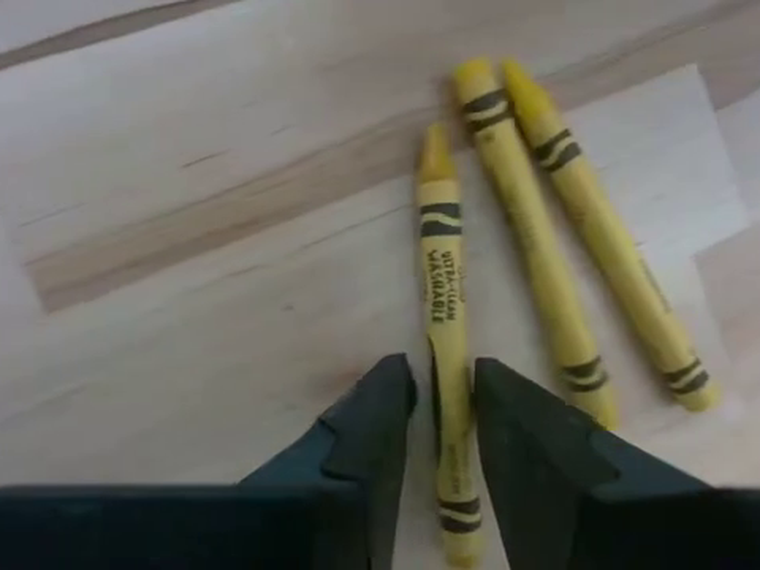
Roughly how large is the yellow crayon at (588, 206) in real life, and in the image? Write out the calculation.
Real span ≈ 8.9 cm
Edges: (507, 62), (704, 409)
Span in the image = √((704 - 507)² + (409 - 62)²) = 399 px
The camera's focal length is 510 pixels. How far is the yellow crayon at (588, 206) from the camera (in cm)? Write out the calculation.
Depth = focal length × real span / span in the image = 510 × 8.9 / 399 = 11.4 cm
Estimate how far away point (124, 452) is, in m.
0.092
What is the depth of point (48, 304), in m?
0.089
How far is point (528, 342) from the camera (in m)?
0.109
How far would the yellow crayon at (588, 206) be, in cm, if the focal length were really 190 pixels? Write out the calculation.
Depth = focal length × real span / span in the image = 190 × 8.9 / 399 = 4.2 cm
